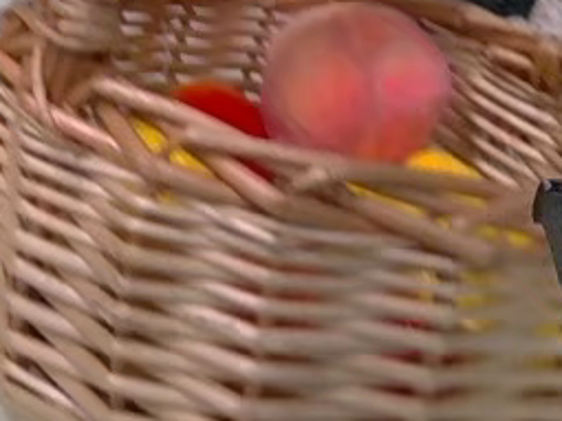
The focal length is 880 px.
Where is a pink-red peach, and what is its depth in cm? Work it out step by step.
Position in the image: (353, 84)
Endpoints: (264, 59), (447, 99)
Apparent size = √((447 - 264)² + (99 - 59)²) = 187 px
Real size ≈ 6.0 cm
Distance from the camera = focal length × real size / apparent size = 880 × 6.0 / 187 = 28.2 cm
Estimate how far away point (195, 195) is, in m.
0.165
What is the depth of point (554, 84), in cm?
28.8
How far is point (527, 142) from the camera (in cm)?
29.3
